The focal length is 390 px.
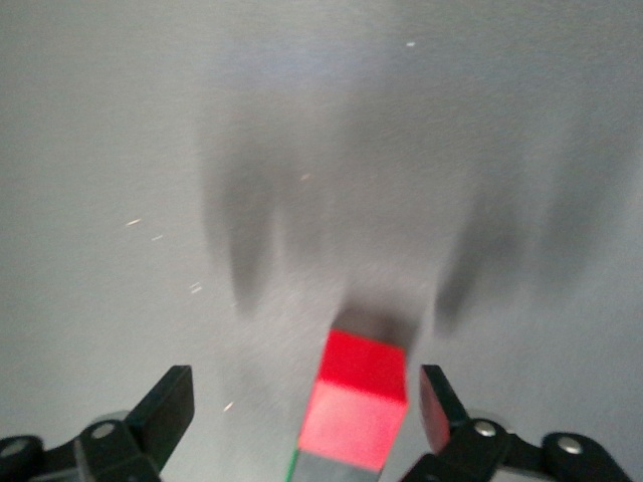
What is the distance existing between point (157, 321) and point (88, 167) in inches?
2.94

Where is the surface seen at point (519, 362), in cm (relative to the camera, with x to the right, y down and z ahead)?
(8.3, 5.1, 16.5)

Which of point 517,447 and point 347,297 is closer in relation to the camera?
point 517,447

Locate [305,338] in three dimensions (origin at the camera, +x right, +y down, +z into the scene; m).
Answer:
(-0.008, 0.043, 0.174)

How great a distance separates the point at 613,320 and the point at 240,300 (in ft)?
0.505

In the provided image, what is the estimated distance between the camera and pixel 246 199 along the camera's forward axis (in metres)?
0.158

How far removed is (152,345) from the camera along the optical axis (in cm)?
18.7

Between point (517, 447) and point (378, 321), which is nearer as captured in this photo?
point (517, 447)

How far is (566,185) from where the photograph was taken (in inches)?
5.55

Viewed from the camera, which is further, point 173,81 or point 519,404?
point 519,404

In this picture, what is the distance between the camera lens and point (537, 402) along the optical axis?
169 millimetres

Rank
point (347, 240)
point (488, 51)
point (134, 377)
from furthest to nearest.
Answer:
point (134, 377) → point (347, 240) → point (488, 51)

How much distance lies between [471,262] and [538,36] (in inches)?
3.22

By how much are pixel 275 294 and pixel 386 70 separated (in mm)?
99

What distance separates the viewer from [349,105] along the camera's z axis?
0.142 metres

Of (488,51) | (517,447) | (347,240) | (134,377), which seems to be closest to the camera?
(517,447)

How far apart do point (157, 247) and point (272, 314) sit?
59mm

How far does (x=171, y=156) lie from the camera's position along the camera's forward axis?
0.512 feet

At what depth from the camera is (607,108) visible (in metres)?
0.132

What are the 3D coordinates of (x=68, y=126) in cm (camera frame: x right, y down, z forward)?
(-10.5, -4.8, 15.8)

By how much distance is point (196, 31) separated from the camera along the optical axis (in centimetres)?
14.0

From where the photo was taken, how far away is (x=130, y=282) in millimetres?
177

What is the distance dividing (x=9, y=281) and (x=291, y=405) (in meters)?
0.149
